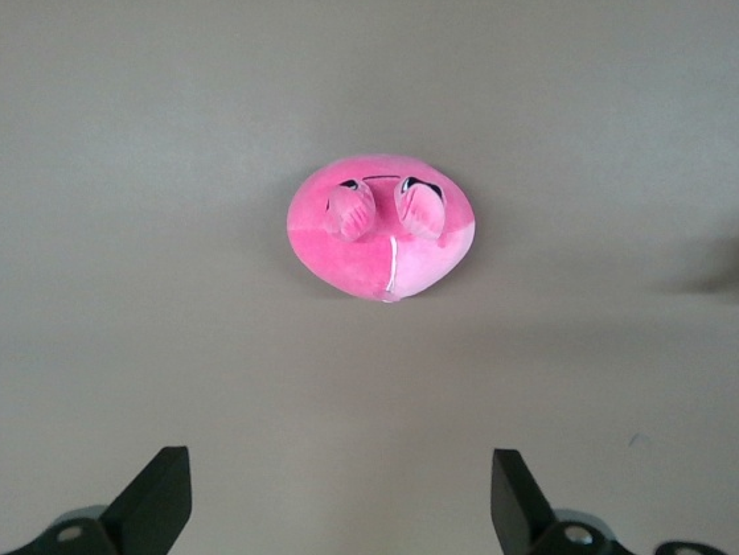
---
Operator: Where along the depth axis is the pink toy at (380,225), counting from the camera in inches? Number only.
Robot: 18.3
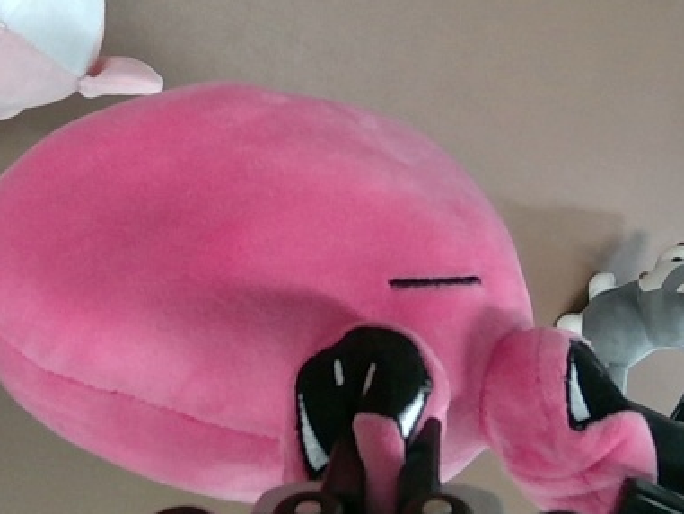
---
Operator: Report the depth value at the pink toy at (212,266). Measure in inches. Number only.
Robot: 7.7
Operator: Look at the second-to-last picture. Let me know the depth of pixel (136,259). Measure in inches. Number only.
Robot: 24.6
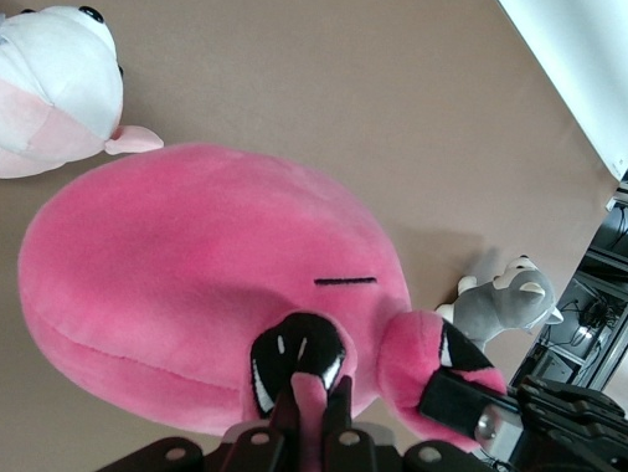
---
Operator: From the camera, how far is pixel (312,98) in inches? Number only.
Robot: 23.4
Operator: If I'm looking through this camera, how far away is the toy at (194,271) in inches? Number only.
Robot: 7.6
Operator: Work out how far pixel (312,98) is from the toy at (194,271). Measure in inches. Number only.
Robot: 17.4
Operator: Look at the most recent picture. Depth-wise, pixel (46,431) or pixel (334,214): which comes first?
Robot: pixel (334,214)
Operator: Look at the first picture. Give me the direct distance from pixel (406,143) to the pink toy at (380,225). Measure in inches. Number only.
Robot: 6.6
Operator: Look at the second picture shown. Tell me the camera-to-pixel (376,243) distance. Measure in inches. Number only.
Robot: 7.9
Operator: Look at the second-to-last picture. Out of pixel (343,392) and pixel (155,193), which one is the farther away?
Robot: pixel (155,193)
